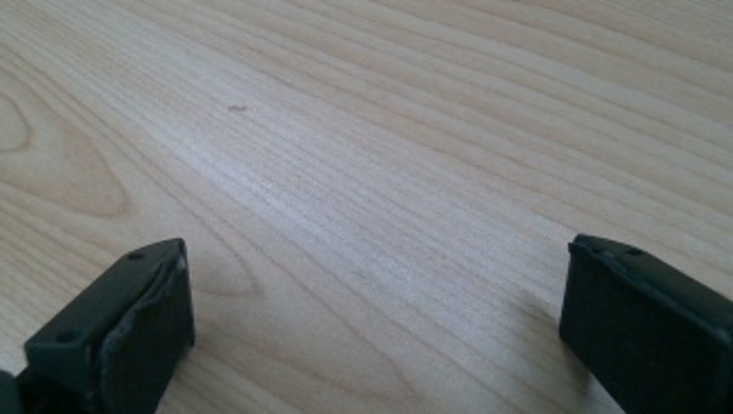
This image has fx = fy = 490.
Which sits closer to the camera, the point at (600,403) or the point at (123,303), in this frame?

The point at (123,303) is in front.

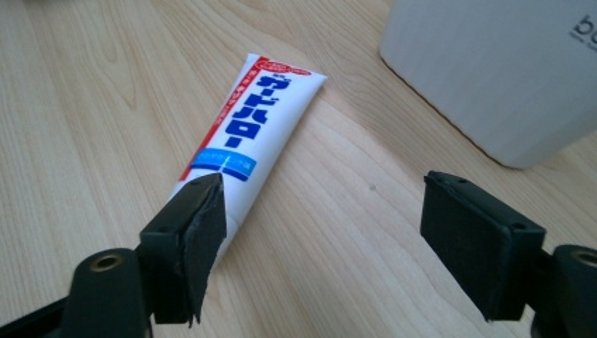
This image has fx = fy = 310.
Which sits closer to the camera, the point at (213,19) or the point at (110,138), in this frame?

The point at (110,138) is in front.

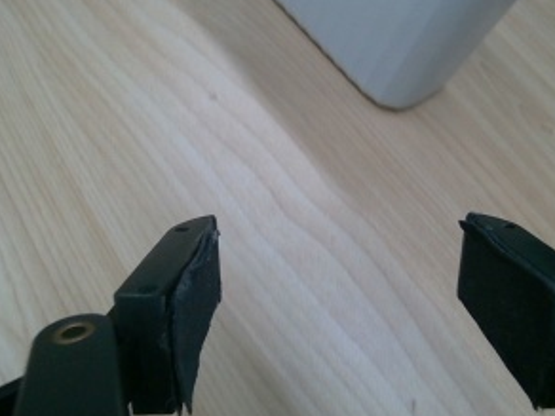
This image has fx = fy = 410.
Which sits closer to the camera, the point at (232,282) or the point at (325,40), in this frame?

The point at (232,282) is in front.

